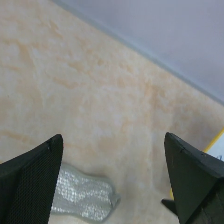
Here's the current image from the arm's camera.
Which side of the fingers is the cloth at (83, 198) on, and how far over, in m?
Approximately 0.061 m to the left.

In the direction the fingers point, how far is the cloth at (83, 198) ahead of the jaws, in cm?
About 4.5 cm along the axis.

